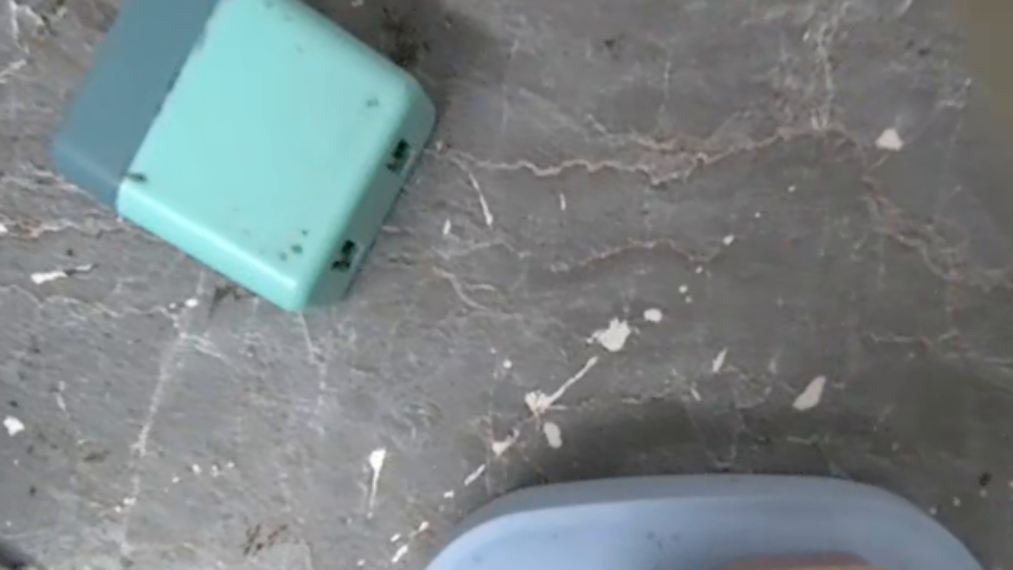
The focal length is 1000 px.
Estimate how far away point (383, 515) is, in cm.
18.1
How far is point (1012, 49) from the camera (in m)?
0.180
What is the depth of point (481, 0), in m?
0.180
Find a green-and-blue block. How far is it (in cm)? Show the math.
Location: (242, 131)
Endpoints: (179, 246), (311, 9)
Span in the image = sqrt((311 - 179)^2 + (246 - 9)^2) = 271 px
Physical span: about 4.0 cm
Distance from the camera = focal length * physical span / span in the image = 1000 * 4.0 / 271 = 14.8 cm
